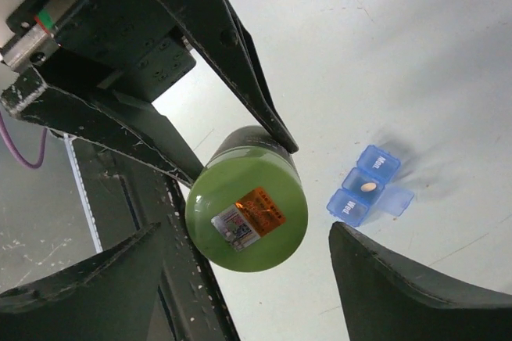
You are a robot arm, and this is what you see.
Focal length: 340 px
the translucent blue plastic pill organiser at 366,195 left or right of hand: right
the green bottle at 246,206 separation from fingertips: 0.8in
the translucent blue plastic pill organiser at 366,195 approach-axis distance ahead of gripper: 5.4in
